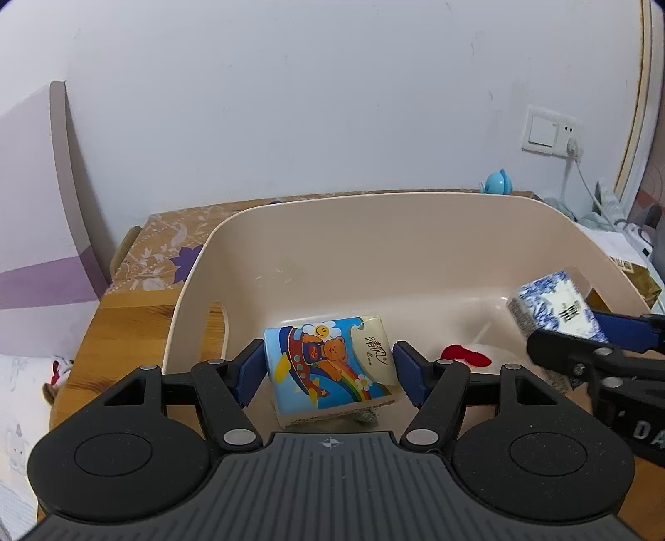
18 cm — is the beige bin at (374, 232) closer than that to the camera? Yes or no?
No.
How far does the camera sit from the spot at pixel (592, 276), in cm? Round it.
19 cm.
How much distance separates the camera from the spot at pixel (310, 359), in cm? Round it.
14 cm.
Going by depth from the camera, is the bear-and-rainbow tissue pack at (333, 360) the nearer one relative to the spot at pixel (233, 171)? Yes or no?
Yes.
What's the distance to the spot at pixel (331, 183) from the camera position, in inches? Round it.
19 in.
